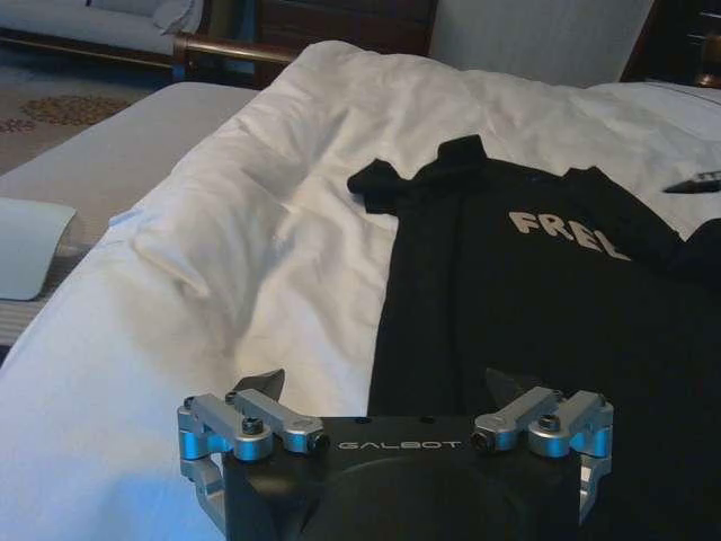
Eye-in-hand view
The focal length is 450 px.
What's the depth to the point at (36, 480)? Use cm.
20.7 cm.
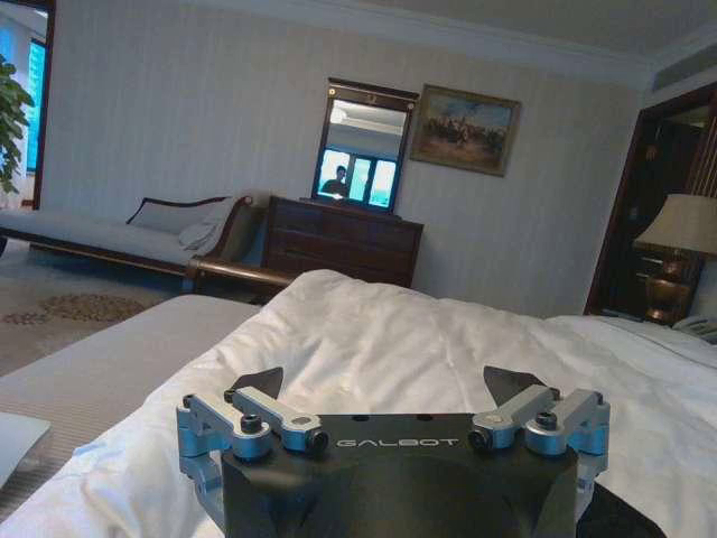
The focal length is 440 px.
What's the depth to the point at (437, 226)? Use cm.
375.4 cm.
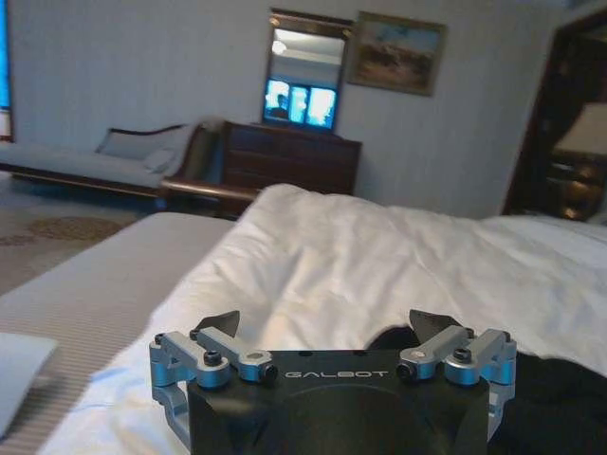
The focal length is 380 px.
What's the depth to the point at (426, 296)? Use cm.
71.4 cm.
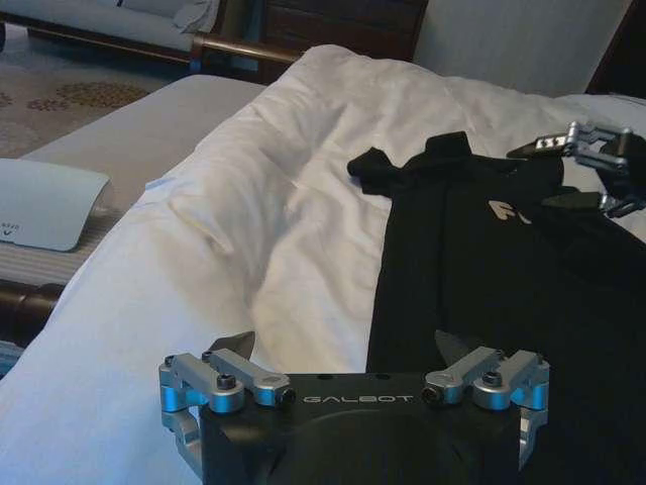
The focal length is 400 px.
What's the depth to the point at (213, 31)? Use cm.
276.1 cm.
